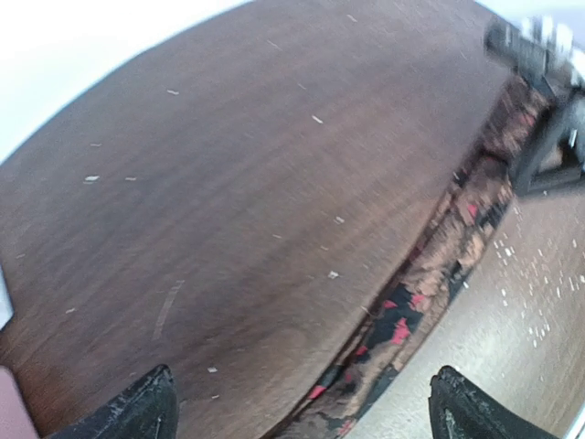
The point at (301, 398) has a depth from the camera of 20.8 centimetres.
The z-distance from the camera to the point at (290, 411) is 20.5 centimetres.
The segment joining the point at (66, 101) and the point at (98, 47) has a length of 9.3 centimetres.
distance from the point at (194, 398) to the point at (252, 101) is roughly 29.5 centimetres
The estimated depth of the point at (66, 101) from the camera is 33.8 centimetres.
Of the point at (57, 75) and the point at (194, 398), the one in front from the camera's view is the point at (194, 398).
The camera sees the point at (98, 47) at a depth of 32.8 centimetres.
